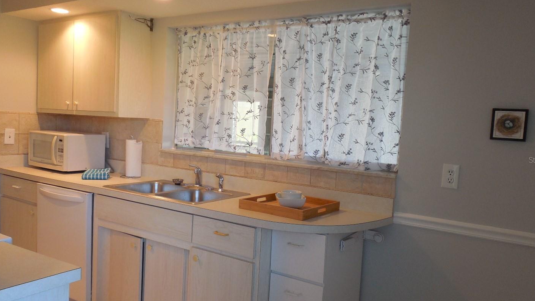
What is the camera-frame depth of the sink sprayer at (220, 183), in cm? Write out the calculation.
Opposite edges: (219, 173), (221, 191)
True size parallel to the image plane ≈ 12.4 cm
Size in the image = √((221 - 219)² + (191 - 173)²) = 18 px
Focal length ≈ 440 px
Depth = focal length × true size / size in the image = 440 × 12.4 / 18 = 303.1 cm
